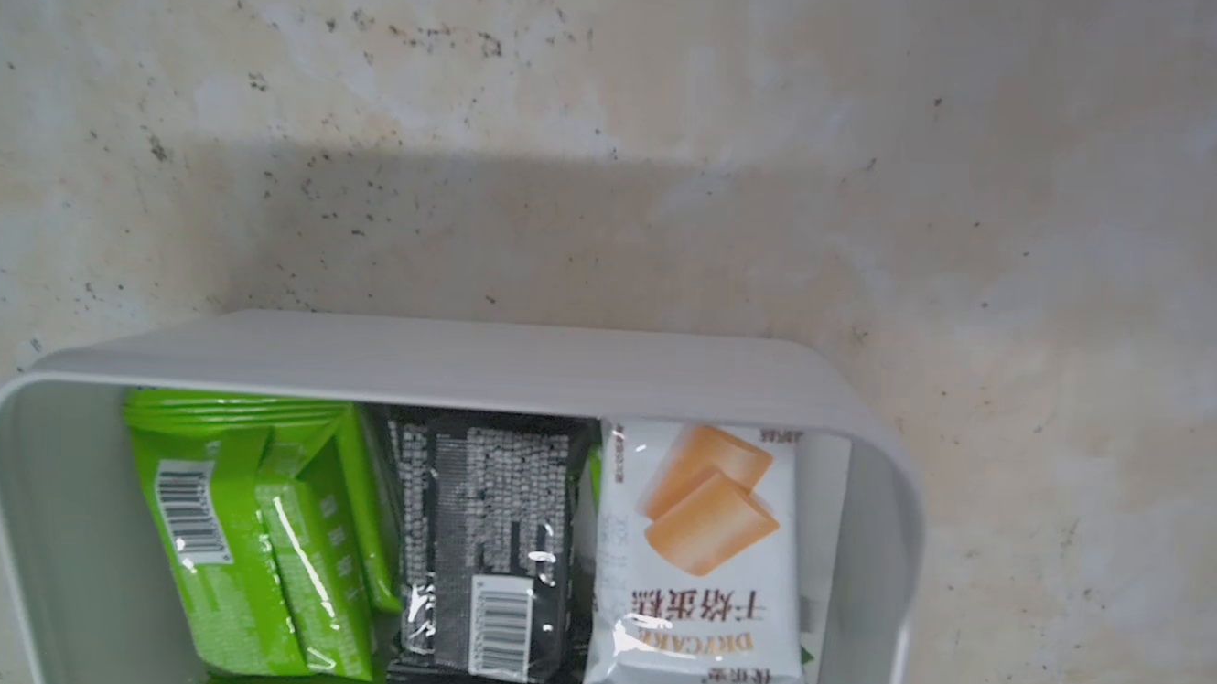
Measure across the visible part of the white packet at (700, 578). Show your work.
True size: about 4.7 cm
Endpoints: (595, 581), (797, 576)
Size in the image = sqrt((797 - 595)^2 + (581 - 576)^2) = 202 px
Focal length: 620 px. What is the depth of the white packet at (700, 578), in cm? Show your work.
Depth = focal length * true size / size in the image = 620 * 4.7 / 202 = 14.4 cm
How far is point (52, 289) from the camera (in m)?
0.174
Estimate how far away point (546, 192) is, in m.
0.153
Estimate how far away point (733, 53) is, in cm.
14.1
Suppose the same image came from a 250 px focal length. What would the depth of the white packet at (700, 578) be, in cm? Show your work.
Depth = focal length * true size / size in the image = 250 * 4.7 / 202 = 5.8 cm
